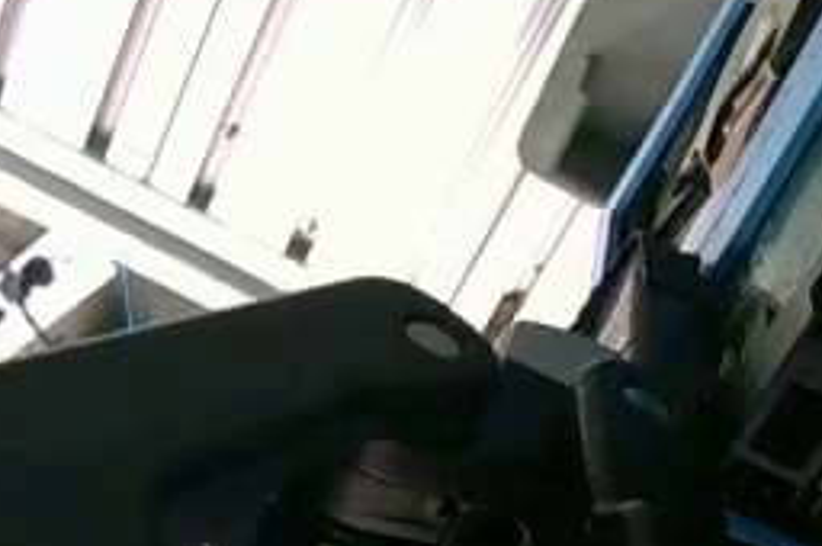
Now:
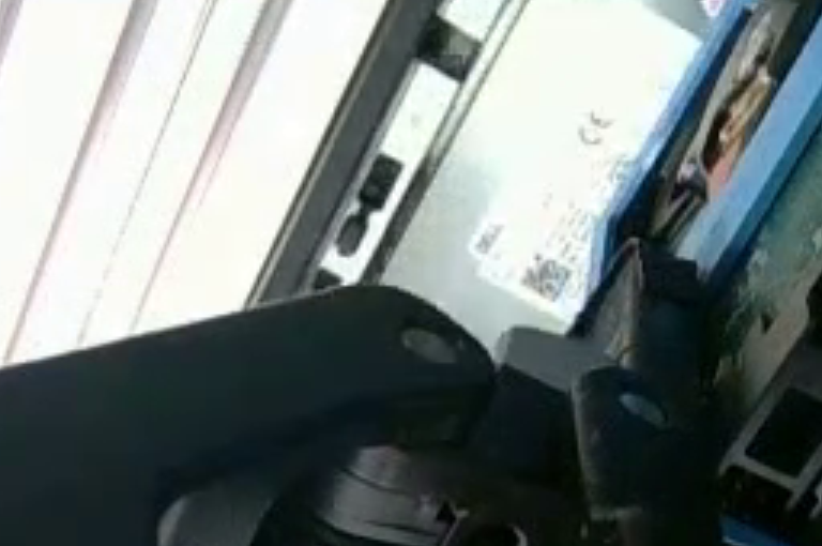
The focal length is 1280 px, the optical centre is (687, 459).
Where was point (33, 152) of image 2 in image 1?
out of view
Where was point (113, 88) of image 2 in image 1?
out of view
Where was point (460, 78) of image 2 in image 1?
out of view
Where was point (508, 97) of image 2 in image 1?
out of view
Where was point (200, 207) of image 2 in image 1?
out of view
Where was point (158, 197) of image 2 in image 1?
out of view
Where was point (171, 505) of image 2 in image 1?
on the gripper
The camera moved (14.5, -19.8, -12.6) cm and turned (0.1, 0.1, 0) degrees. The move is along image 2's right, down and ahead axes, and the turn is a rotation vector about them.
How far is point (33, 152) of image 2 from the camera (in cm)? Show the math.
Same point in image 1: out of view, so can't triangulate
Depth by eye ≈ 46.9 cm
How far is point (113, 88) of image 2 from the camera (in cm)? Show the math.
Same point in image 1: out of view, so can't triangulate
Depth by eye ≈ 45.6 cm
